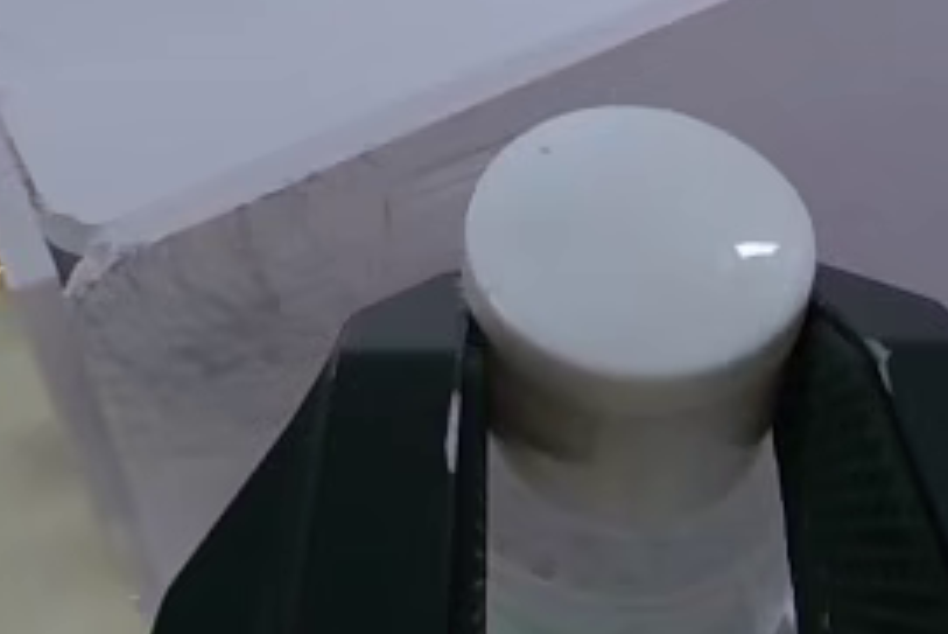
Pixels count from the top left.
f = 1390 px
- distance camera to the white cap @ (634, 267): 92 millimeters.
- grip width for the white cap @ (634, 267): 23 millimeters.
